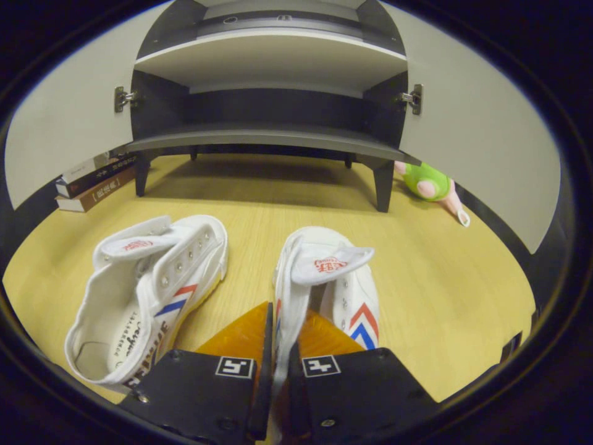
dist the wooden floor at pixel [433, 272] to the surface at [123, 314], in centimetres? 35 cm
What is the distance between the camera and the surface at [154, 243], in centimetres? 11 cm
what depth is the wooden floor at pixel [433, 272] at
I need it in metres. 0.22 m
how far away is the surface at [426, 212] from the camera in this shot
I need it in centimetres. 37 cm
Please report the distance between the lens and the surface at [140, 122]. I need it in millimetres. 236 mm
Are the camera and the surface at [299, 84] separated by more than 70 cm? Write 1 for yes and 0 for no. 0
